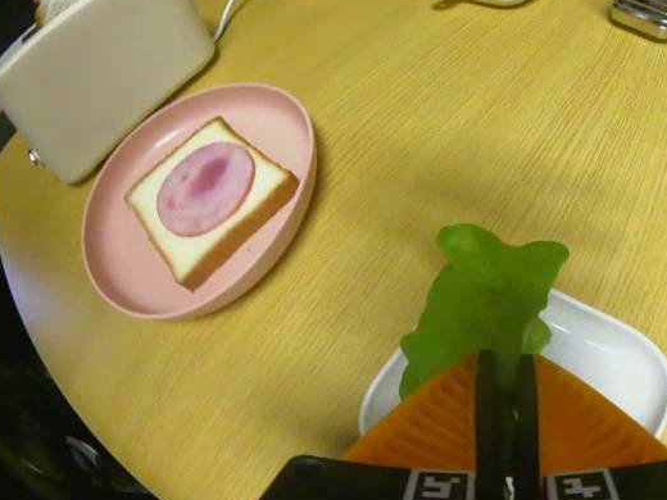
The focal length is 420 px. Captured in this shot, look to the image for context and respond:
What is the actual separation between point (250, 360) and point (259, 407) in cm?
3.3

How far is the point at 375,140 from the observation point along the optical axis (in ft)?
1.018

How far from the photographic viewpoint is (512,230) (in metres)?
0.243

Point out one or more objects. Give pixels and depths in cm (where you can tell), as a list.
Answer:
- leafy greens [482, 295]
- pink plate [123, 276]
- white toaster [104, 58]
- white tray [617, 353]: 18.0 cm

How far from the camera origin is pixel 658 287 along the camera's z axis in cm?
19.3

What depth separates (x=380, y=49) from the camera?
1.198ft

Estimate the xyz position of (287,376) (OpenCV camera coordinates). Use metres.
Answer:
(-0.033, 0.086, 0.247)

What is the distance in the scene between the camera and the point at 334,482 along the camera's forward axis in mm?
81

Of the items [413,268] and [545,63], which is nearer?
[413,268]

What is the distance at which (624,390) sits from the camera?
0.560 feet

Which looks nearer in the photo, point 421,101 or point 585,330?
point 585,330

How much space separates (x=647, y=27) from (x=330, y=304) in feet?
1.333

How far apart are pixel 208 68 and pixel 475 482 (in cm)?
49.3

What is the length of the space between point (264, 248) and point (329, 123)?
0.485 feet

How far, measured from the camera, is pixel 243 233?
27.2cm

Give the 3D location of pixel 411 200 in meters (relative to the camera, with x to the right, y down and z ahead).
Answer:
(0.052, -0.038, 0.276)

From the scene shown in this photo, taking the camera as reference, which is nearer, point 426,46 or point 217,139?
point 217,139

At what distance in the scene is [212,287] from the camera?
0.893ft
